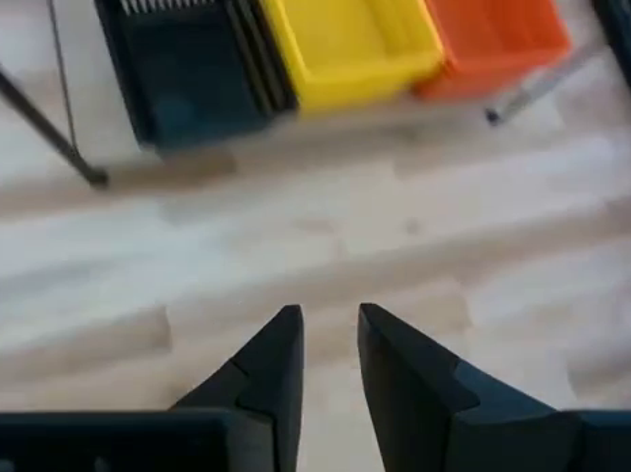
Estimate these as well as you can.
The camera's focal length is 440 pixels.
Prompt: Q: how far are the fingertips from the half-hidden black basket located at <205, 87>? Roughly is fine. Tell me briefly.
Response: I'd put it at 31 centimetres.

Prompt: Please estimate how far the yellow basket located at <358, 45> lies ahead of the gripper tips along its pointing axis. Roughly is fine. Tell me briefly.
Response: 32 centimetres more.

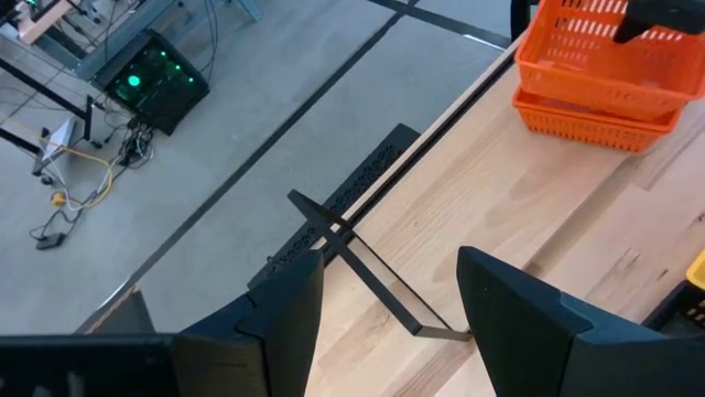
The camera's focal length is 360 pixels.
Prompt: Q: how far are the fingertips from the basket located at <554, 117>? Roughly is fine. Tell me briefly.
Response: I'd put it at 39 centimetres.

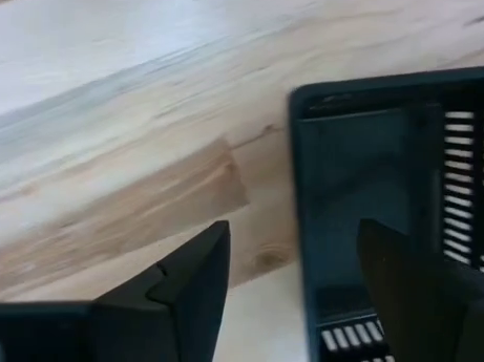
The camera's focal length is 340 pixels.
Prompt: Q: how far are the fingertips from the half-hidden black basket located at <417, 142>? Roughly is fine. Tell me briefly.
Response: I'd put it at 13 centimetres.

